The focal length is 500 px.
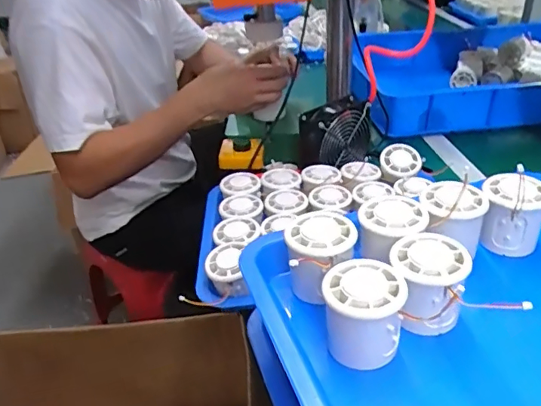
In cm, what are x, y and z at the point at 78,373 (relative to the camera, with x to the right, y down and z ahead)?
(-38.9, 34.8, 104.5)

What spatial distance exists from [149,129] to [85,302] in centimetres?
112.0

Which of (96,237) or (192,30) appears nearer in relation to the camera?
(96,237)

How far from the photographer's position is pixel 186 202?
1128mm

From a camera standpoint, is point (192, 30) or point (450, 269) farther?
point (192, 30)

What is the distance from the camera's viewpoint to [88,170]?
81.2 centimetres

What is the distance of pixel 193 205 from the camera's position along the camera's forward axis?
3.728 feet

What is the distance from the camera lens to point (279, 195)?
2.250ft

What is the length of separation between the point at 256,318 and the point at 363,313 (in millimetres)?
148

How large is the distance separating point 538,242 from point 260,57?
1.942 feet

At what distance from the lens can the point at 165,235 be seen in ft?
3.68

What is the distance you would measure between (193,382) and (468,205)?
841 mm

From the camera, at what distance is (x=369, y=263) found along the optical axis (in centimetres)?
35.5

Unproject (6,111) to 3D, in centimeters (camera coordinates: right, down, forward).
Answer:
(-111.5, -38.8, 219.3)

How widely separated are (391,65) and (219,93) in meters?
0.63

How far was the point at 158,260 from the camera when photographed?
1149 millimetres

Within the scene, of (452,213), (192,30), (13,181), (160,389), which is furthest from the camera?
(13,181)

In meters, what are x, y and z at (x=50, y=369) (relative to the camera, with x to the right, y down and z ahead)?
(-0.438, 0.332, 1.027)

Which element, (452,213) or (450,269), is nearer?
(450,269)

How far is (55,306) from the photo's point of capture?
169.5 centimetres

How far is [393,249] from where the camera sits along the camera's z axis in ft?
1.22

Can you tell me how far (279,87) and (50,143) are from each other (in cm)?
37.4

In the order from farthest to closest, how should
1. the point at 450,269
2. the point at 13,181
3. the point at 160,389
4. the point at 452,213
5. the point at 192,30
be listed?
the point at 13,181 → the point at 192,30 → the point at 160,389 → the point at 452,213 → the point at 450,269
